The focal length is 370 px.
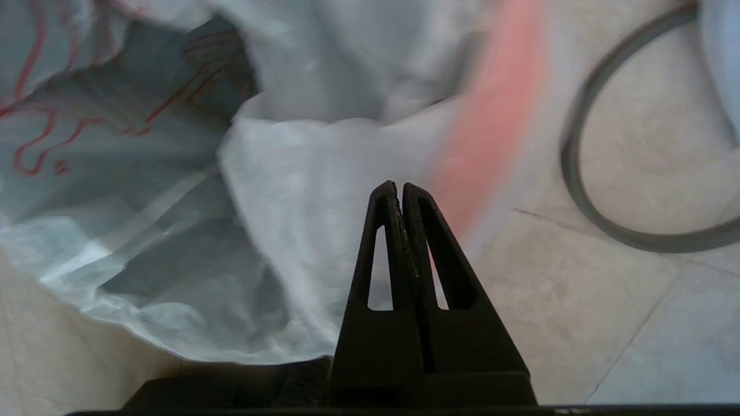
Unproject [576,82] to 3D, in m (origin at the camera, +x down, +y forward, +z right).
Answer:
(-0.129, 0.376, 0.209)

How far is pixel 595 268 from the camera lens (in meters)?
0.449

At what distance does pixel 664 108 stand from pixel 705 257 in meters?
0.190

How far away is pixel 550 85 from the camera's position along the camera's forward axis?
1.245 ft

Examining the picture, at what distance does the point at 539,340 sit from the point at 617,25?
0.383 m

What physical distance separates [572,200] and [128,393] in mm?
773

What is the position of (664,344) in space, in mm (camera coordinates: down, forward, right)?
(177, 476, 380)

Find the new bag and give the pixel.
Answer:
(324, 190)

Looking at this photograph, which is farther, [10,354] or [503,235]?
[10,354]

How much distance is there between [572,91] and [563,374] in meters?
0.383

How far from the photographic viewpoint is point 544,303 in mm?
475

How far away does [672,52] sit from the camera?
0.355 meters

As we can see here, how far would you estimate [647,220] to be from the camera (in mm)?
419

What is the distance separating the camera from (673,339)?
1.547 feet

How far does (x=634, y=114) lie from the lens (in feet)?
1.246

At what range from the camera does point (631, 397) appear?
0.527m

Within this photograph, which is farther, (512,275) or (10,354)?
(10,354)

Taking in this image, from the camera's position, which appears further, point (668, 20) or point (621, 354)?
point (621, 354)
